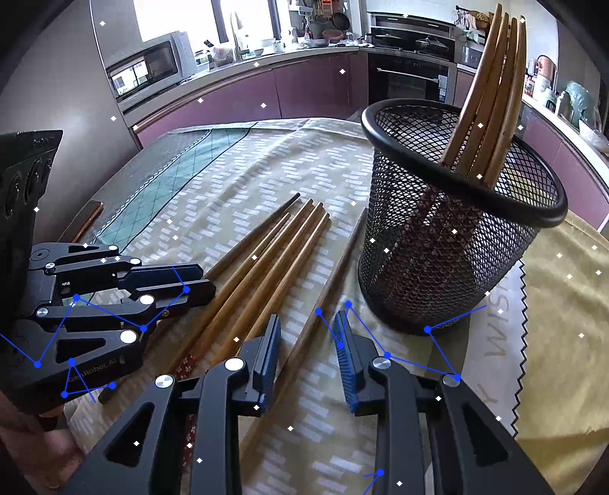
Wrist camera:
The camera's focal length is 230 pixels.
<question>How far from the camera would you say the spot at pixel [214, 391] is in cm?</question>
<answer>Around 6.5 cm</answer>
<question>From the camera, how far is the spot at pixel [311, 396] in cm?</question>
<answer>Around 11.1 cm</answer>
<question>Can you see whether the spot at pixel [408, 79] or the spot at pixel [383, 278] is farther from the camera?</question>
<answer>The spot at pixel [408, 79]</answer>
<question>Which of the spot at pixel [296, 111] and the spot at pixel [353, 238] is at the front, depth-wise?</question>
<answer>The spot at pixel [353, 238]</answer>
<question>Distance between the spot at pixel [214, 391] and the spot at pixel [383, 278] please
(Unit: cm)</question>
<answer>Around 9.2 cm</answer>
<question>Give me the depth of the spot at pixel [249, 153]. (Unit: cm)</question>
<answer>Around 27.0 cm</answer>
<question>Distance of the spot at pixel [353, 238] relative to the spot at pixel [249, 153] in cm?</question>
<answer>Around 19.0 cm</answer>
